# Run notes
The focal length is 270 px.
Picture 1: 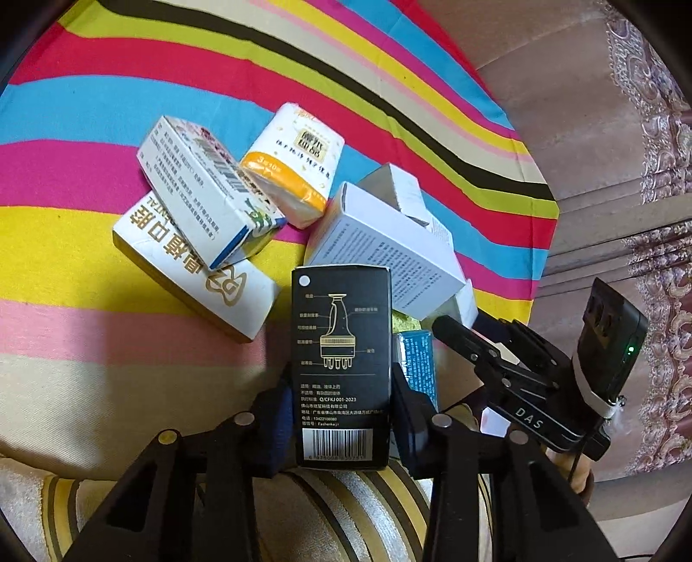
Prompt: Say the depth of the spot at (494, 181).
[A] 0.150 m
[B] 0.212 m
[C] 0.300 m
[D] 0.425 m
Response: [D] 0.425 m

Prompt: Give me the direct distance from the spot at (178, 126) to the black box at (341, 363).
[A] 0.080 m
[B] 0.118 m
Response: [B] 0.118 m

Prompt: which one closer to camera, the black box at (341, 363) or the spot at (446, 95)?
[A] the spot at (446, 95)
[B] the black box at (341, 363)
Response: [B] the black box at (341, 363)

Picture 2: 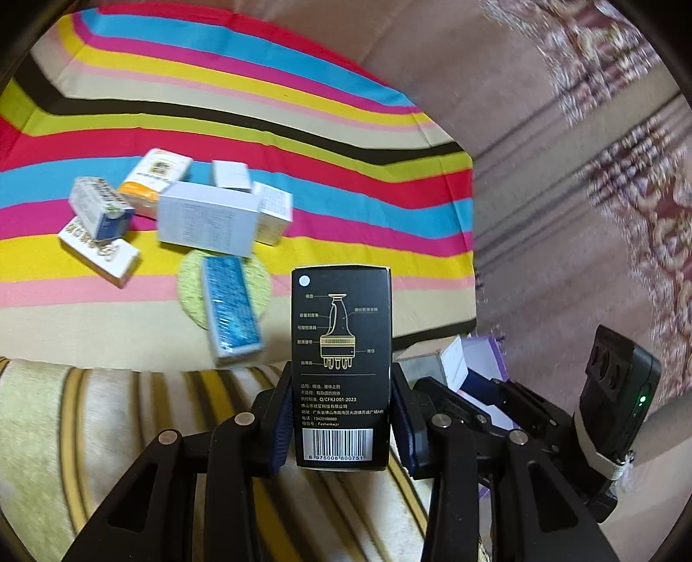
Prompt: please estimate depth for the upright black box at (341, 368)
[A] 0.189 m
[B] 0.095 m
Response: [B] 0.095 m

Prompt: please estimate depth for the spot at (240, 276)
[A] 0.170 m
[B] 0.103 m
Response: [A] 0.170 m

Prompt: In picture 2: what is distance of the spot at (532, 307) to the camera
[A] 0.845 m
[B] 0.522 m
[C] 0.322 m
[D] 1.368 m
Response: [A] 0.845 m

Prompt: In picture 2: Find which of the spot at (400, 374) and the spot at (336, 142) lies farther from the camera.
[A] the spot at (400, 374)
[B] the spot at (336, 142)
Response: [B] the spot at (336, 142)

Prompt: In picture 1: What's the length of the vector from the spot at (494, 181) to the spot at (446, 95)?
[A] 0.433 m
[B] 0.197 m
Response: [B] 0.197 m

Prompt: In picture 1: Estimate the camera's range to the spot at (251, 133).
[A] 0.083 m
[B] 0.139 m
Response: [B] 0.139 m

